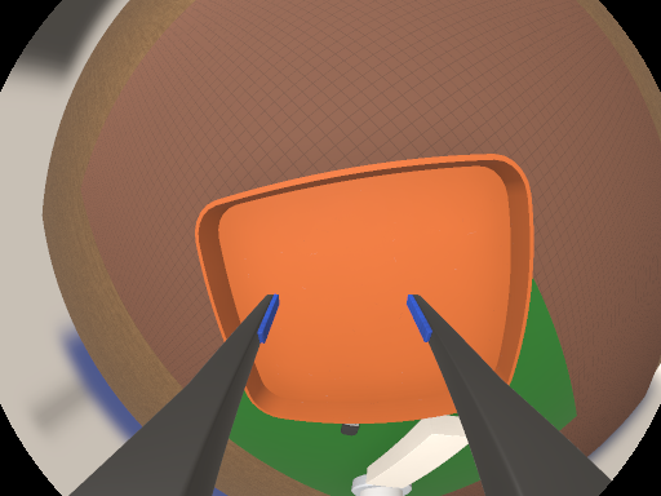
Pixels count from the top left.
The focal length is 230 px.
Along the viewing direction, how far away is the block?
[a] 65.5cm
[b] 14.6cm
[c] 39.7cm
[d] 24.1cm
[b]
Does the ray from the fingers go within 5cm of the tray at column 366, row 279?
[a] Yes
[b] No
[a]
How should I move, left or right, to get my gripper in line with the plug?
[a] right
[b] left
[a]
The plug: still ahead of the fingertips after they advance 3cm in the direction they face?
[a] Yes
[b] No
[b]
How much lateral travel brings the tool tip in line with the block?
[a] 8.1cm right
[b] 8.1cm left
[a]
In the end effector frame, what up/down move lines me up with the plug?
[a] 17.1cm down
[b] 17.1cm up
[a]
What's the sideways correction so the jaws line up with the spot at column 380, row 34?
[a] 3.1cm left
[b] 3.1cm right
[b]
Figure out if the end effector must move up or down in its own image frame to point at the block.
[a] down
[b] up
[a]
